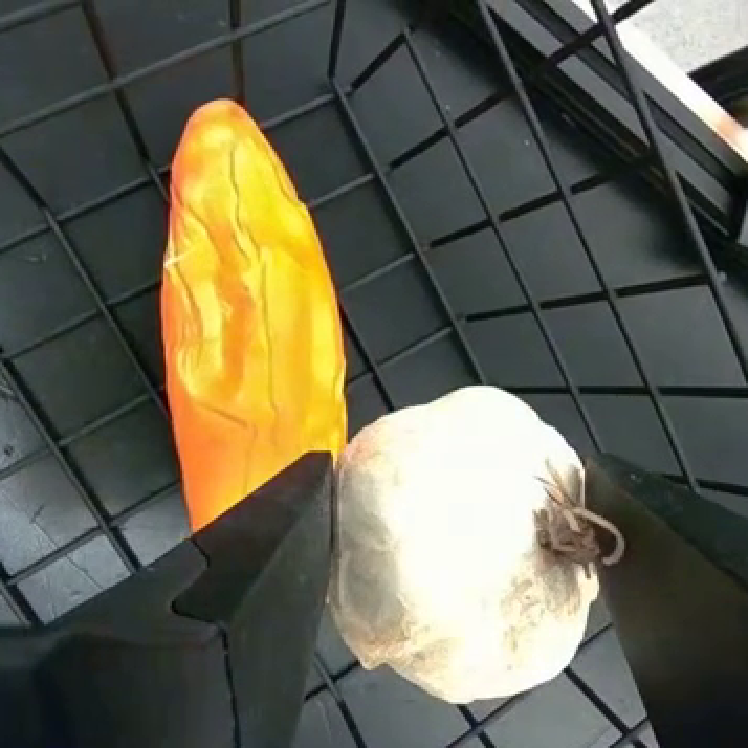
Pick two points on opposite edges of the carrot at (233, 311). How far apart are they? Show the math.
Physical size ≈ 4.2 cm
Edge pixels: (160, 319), (337, 300)
Apparent size = sqrt((337 - 160)^2 + (319 - 300)^2) = 178 px
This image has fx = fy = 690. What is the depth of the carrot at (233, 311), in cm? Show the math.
Depth = focal length * physical size / apparent size = 690 * 4.2 / 178 = 16.3 cm
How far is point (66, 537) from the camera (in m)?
0.183
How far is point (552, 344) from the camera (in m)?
0.192
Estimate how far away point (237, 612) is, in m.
0.062
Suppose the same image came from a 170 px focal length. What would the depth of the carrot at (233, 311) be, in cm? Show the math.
Depth = focal length * physical size / apparent size = 170 * 4.2 / 178 = 4.0 cm
